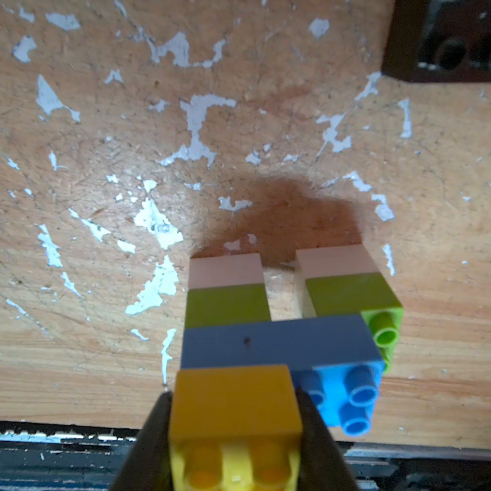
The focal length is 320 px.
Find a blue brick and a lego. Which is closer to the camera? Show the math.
Blue brick: pixel (326, 348), depth ≈ 10.4 cm
Lego: pixel (234, 423), depth ≈ 7.5 cm
Depths: 7.5 < 10.4
Answer: lego
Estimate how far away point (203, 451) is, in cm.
7.3
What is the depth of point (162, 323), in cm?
16.5
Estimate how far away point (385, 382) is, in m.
0.20
